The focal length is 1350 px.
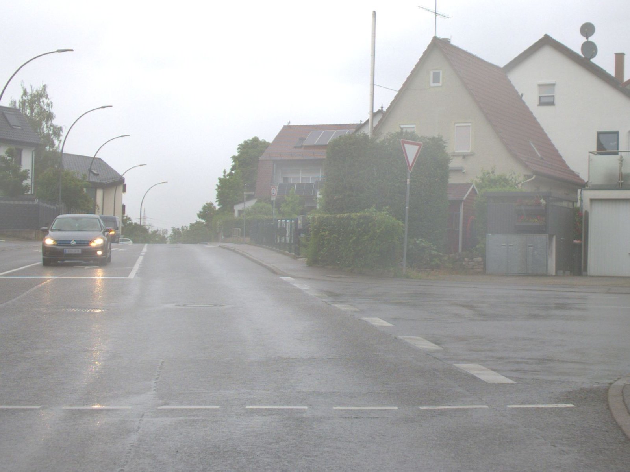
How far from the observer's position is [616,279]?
34.1 metres

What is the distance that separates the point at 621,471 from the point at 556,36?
216 feet

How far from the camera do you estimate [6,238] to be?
7363 cm

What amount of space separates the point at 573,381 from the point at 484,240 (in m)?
28.5

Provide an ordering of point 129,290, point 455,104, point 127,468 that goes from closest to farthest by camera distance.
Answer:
point 127,468, point 129,290, point 455,104

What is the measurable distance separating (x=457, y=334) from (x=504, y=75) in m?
51.2

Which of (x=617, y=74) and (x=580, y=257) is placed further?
(x=617, y=74)

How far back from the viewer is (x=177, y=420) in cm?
1002

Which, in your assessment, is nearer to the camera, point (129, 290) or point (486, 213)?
point (129, 290)

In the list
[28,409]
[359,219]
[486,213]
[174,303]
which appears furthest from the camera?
[486,213]

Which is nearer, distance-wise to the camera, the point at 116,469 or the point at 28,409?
the point at 116,469

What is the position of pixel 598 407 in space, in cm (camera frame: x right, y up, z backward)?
(228, -137, -1081)

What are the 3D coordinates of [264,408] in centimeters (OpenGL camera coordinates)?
(-39, -135, -1058)

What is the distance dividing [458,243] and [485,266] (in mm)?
1559

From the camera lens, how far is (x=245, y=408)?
10.6 meters

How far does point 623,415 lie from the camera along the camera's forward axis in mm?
10199

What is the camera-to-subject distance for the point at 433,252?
3742cm

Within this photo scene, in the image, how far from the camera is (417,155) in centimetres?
3146

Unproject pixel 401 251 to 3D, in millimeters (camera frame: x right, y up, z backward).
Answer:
(2035, -376, -31907)

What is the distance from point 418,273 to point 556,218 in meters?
6.48

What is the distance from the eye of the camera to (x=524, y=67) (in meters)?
72.9

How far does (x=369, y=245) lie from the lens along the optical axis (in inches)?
1284

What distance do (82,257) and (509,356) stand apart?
2402cm
